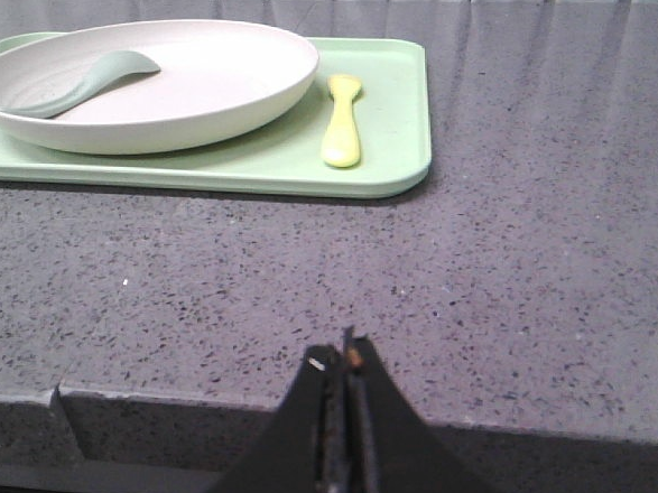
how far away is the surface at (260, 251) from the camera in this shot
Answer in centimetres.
Roughly 24.9 centimetres
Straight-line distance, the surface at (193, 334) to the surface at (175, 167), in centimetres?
Roughly 13.6 centimetres
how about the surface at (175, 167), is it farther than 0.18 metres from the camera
Yes
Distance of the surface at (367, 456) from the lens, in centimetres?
Roughly 7.4 centimetres
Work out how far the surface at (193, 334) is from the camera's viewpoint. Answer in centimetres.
Roughly 20.6 centimetres
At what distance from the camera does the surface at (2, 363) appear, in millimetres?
Roughly 196 millimetres
